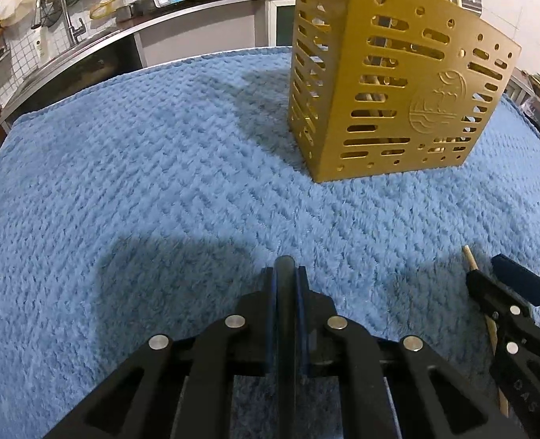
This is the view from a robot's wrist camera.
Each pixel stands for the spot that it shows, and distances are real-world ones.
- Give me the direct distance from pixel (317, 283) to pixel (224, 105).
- 17.7 cm
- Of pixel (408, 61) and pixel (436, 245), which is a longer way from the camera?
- pixel (436, 245)
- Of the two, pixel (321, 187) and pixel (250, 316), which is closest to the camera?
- pixel (250, 316)
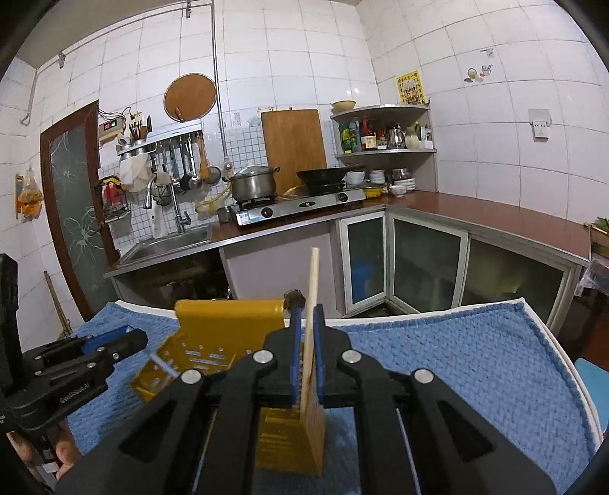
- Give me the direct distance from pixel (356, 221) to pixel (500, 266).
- 76.8 cm
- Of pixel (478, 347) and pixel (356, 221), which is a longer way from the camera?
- pixel (356, 221)
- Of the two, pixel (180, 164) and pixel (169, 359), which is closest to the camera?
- pixel (169, 359)
